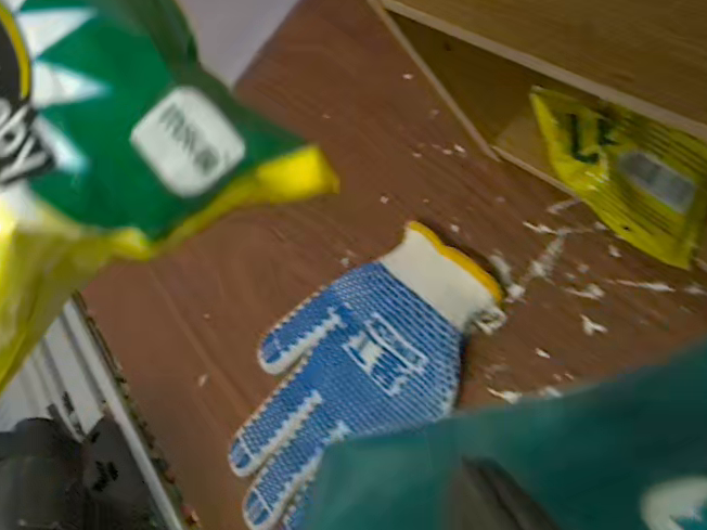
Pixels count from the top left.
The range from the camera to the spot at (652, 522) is 5.9in.
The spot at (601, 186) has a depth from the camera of 16.6in.
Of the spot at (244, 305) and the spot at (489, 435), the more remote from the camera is the spot at (244, 305).
